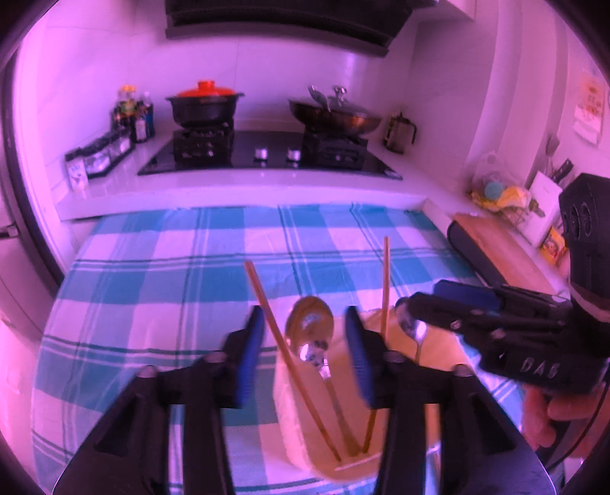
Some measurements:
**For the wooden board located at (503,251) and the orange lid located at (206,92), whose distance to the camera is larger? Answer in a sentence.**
The orange lid is further away.

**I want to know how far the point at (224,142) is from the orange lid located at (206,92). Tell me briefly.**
Straight line: 0.172 m.

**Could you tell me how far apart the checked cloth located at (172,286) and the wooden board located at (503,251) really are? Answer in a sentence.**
My estimate is 0.686 m.

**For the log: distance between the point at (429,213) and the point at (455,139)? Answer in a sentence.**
They're about 0.380 m apart.

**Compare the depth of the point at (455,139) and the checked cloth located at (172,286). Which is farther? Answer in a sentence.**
The point at (455,139) is more distant.

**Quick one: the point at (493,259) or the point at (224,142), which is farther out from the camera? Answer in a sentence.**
The more distant is the point at (224,142).

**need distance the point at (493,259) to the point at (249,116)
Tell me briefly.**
Estimated: 0.994 m.

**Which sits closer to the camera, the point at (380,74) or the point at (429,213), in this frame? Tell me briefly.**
Looks like the point at (429,213).

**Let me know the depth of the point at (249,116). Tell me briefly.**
About 0.862 m from the camera.

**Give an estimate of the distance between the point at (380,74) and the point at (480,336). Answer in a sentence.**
It comes to 1.154 m.

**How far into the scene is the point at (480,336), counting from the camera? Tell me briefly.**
Roughly 0.086 m from the viewpoint.

